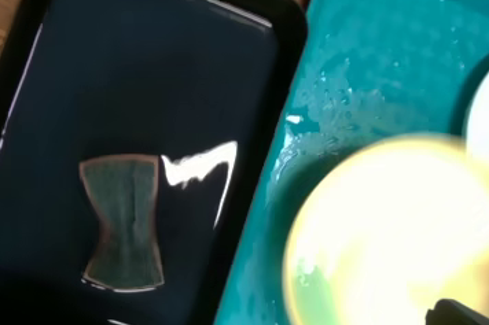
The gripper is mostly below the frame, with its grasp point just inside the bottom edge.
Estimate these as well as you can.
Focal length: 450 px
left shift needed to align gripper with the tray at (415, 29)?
No
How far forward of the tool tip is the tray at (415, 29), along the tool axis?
30.9 cm
